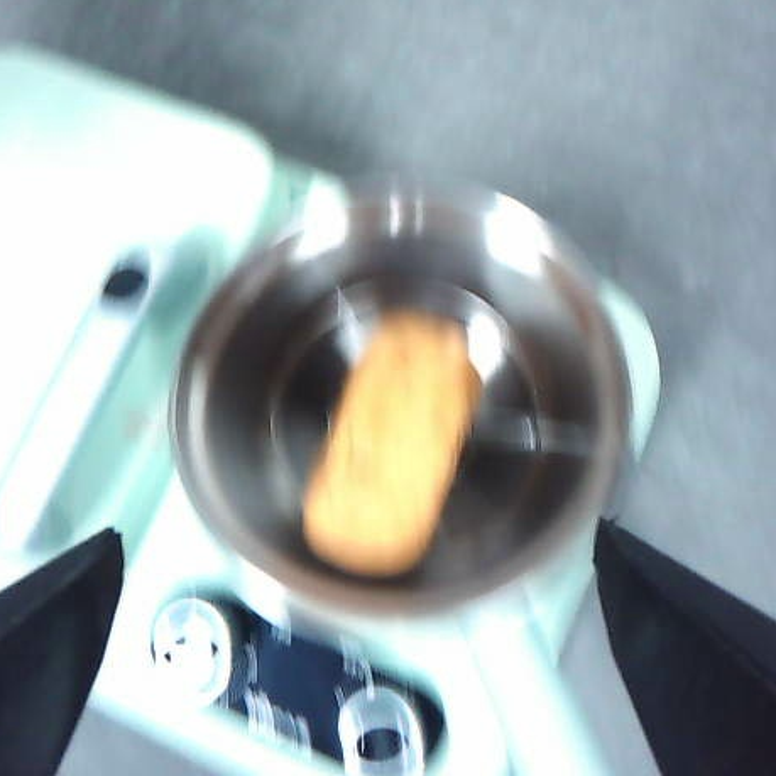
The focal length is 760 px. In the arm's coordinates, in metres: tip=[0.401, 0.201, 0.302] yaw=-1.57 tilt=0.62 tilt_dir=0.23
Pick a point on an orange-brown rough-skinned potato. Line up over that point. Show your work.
Orange-brown rough-skinned potato: at (389, 447)
Spot straight below the gripper: (423, 550)
Offset right in the picture ≈ -0.010 m
Offset up in the picture ≈ 0.033 m
Picture right, in the arm's axes = (cos(yaw), sin(yaw)) = (cos(-1.57), sin(-1.57)) = (0.001, -1.000)
Picture up, in the arm's axes = (-sin(yaw), cos(yaw)) = (1.000, 0.001)
Move = offset right * picture right + offset up * picture up = -0.010 * (0.001, -1.000) + 0.033 * (1.000, 0.001) = (0.033, 0.010) m
New position = tip + move = (0.401, 0.201) + (0.033, 0.010) = (0.434, 0.211) m
Distance to move = sqrt(0.033^2 + 0.010^2) = 0.034 m
Lined up before moving (within 0.02 m)? 0.034 >= 0.02, so no
